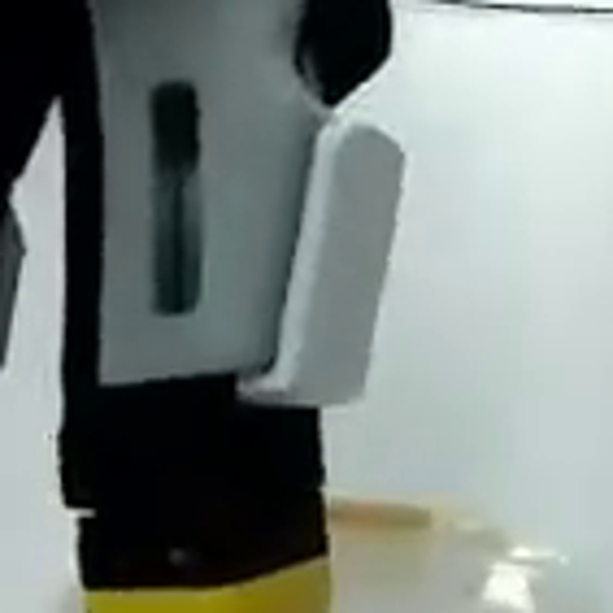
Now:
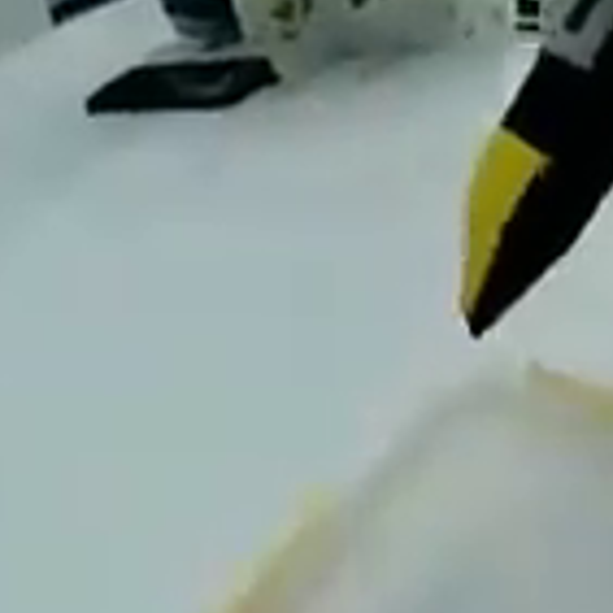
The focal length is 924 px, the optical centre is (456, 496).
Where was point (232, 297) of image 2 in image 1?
out of view
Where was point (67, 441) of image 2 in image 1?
out of view
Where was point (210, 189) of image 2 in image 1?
out of view
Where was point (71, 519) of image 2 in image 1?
out of view
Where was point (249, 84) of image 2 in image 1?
out of view
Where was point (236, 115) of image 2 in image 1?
out of view
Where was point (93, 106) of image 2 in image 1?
out of view
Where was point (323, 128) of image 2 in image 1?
out of view
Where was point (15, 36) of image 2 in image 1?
out of view
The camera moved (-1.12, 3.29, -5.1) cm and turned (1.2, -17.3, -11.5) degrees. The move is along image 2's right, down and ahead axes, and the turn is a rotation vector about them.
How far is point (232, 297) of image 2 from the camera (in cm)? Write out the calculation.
Same point in image 1: out of view, so can't triangulate
Depth ≈ 43.2 cm
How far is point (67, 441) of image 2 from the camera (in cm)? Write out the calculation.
Same point in image 1: out of view, so can't triangulate
Depth ≈ 36.2 cm
